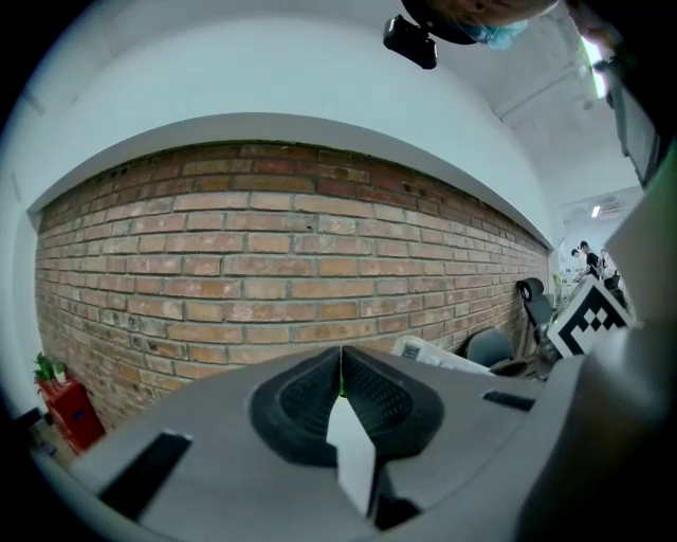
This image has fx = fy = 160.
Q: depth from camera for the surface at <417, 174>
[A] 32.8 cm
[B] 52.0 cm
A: B
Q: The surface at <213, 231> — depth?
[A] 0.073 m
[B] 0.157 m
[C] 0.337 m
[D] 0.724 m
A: C
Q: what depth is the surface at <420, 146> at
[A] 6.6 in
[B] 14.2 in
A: B
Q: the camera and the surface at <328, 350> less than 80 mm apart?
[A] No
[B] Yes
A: A
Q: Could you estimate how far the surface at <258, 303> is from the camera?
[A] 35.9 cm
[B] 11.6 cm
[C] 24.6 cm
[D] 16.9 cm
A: A
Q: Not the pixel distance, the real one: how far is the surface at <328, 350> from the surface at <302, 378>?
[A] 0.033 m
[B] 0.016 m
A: A
